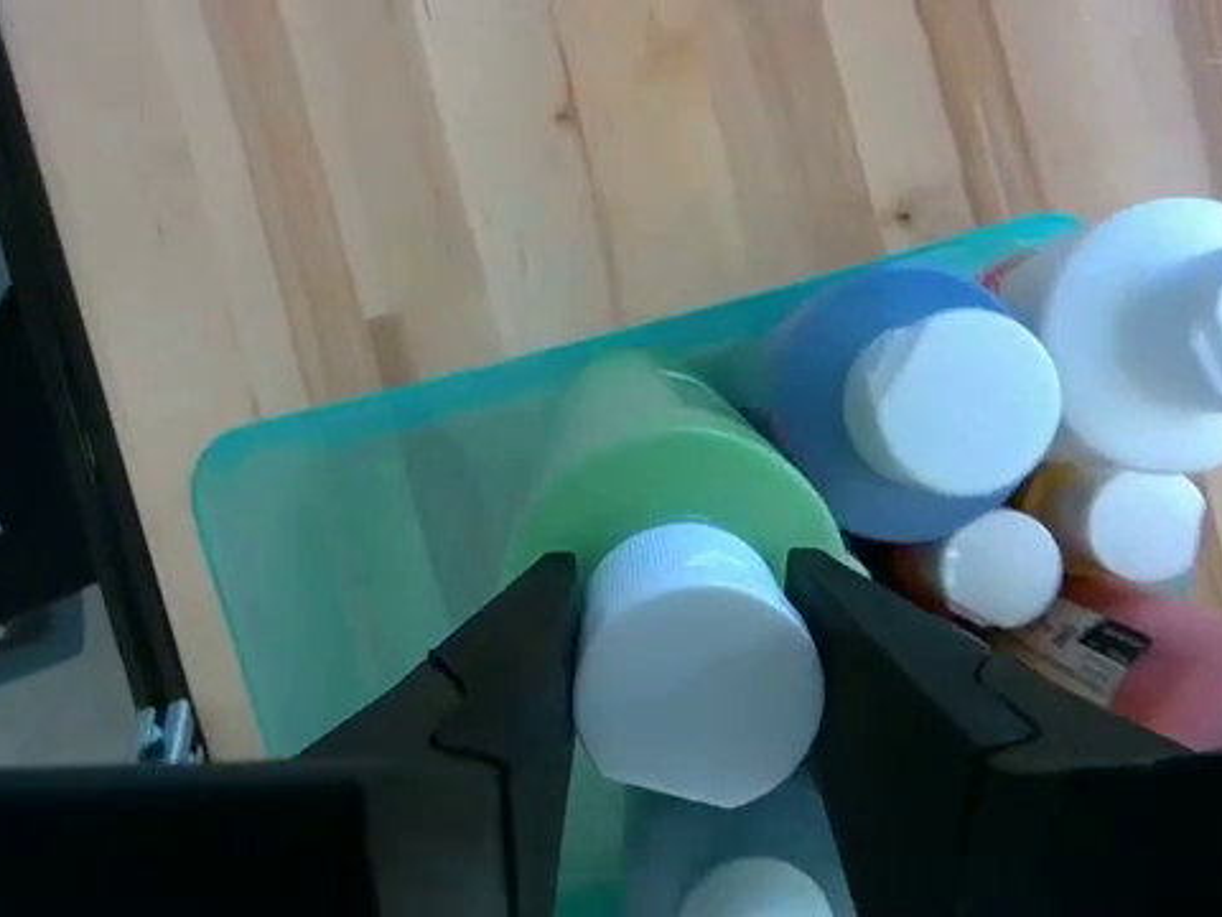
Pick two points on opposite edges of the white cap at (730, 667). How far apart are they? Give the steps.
Physical span ≈ 2.6 cm
Opposite edges: (582, 646), (821, 680)
Span in pixels = √((821 - 582)² + (680 - 646)²) = 241 px
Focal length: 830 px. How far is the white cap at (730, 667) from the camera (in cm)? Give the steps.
Distance = focal length × physical span / span in pixels = 830 × 2.6 / 241 = 9.0 cm
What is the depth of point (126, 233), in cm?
28.7
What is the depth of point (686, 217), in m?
0.281
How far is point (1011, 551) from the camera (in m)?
0.185
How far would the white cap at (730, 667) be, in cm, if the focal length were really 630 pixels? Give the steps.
Distance = focal length × physical span / span in pixels = 630 × 2.6 / 241 = 6.8 cm
